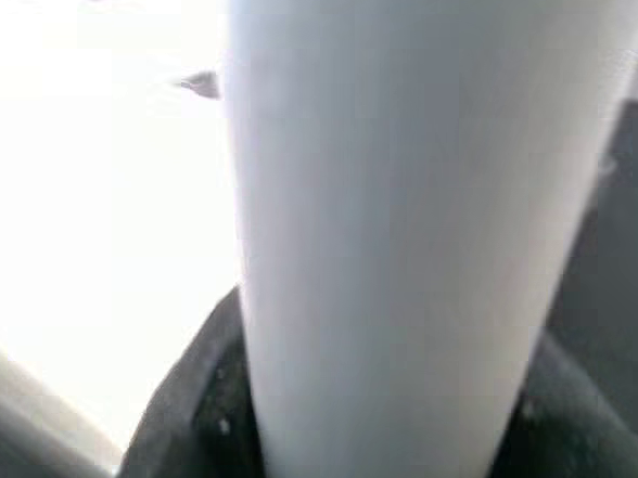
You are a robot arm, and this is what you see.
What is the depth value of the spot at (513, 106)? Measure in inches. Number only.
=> 1.6
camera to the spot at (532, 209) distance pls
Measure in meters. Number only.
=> 0.047
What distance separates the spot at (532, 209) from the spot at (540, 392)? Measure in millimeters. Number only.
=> 26
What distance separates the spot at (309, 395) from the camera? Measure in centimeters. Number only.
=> 5.3
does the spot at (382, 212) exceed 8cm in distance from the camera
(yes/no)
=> No
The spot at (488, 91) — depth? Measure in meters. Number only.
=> 0.041
